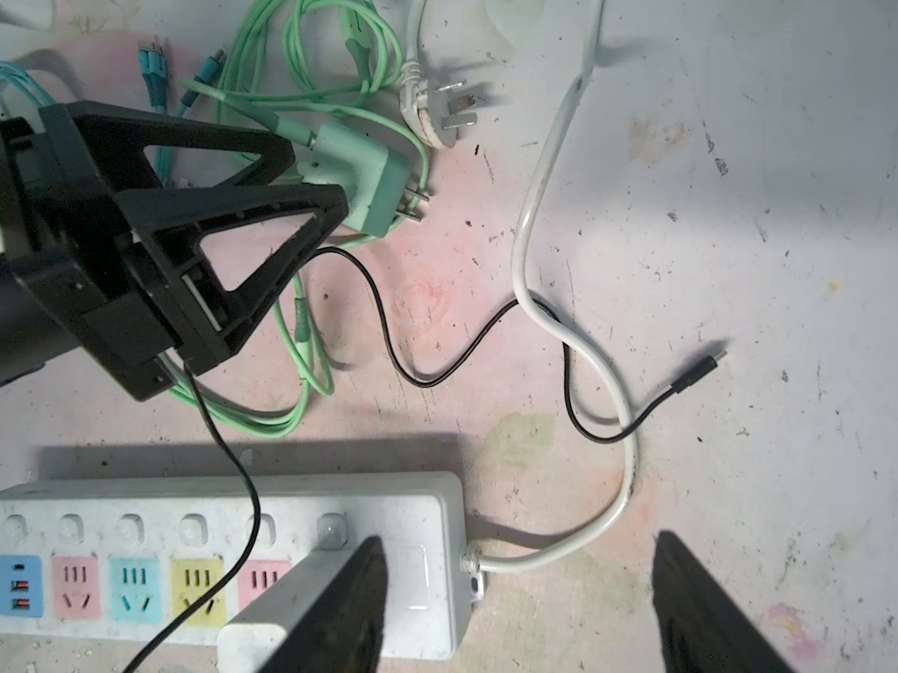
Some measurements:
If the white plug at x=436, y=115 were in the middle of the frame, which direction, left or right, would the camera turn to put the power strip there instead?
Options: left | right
left
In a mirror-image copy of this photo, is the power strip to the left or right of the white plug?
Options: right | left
right
